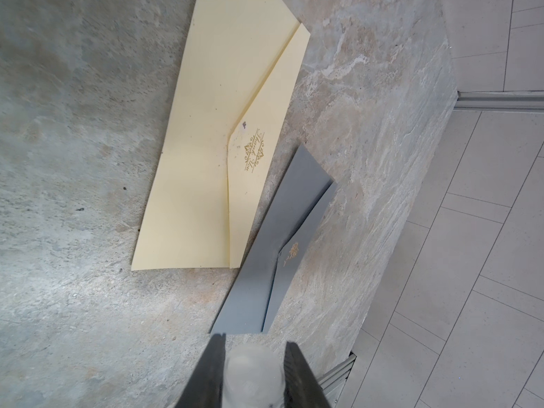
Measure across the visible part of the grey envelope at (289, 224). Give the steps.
Physical size ≈ 21.9 cm
Edge pixels: (237, 333), (318, 164)
Size in pixels = √((318 - 237)² + (333 - 164)²) = 187 px
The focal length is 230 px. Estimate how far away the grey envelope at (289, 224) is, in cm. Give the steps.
Distance = focal length × physical size / size in pixels = 230 × 21.9 / 187 = 26.9 cm
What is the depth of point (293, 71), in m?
0.216
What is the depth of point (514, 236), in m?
0.527
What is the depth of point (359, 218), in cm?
42.0
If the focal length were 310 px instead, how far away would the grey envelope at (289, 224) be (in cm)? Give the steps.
Distance = focal length × physical size / size in pixels = 310 × 21.9 / 187 = 36.3 cm
